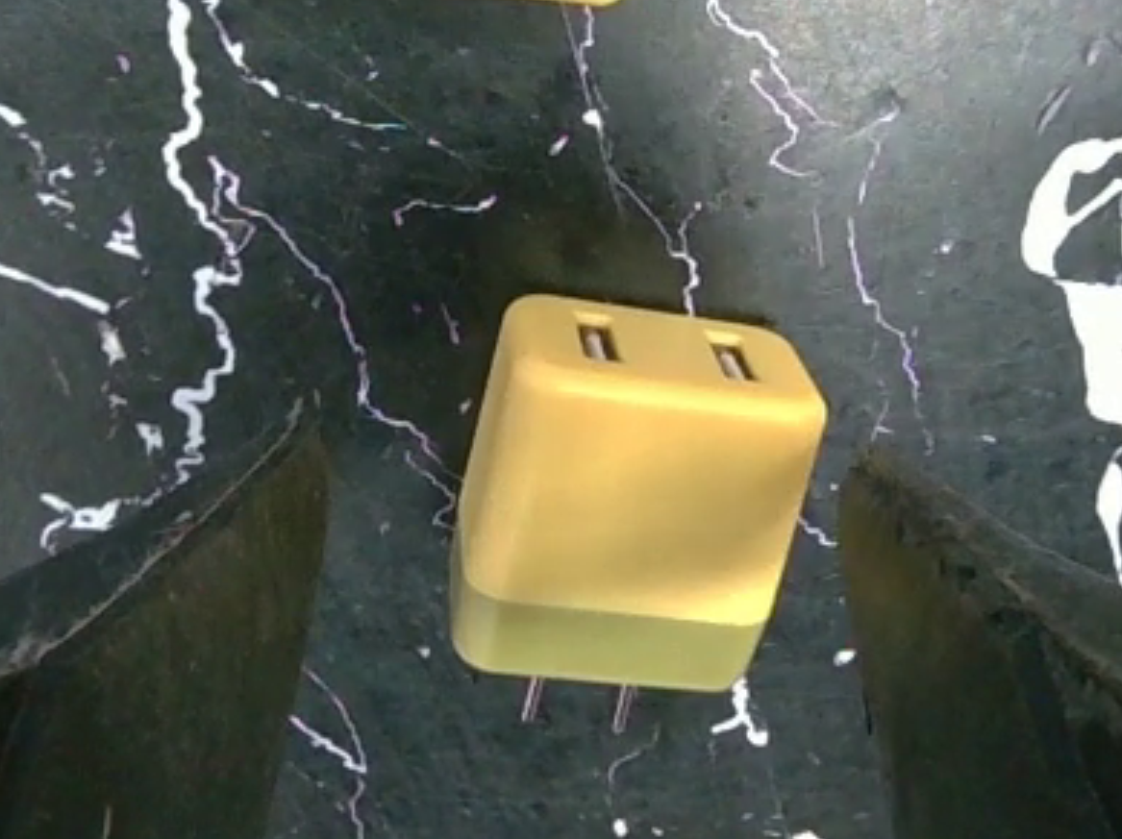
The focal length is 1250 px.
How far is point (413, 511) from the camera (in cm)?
18.2
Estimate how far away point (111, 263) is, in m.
0.16
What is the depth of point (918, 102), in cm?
16.2
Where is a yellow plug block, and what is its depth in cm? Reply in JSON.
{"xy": [653, 416], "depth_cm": 15.1}
